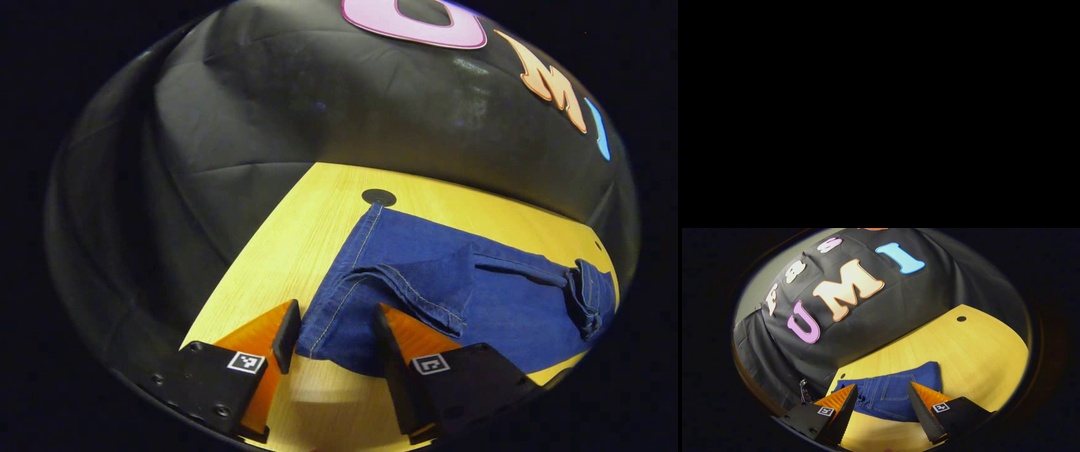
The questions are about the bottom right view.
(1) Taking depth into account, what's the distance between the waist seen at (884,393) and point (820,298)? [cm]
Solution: approx. 70.7 cm
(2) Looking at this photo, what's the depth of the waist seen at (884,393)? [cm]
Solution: approx. 32.3 cm
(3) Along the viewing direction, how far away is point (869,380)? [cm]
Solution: approx. 41.0 cm
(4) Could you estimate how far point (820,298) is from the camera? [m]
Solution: approx. 0.512 m
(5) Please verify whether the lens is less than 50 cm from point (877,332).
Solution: no
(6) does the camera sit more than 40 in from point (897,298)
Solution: no
